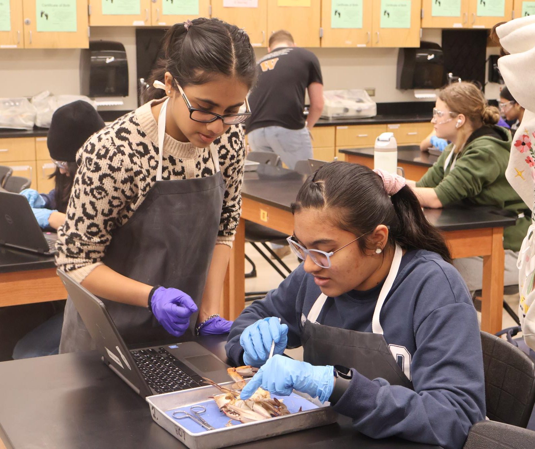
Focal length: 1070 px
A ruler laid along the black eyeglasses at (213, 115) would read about thirteen centimetres.
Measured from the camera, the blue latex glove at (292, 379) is one hundred eighty-nine centimetres away.
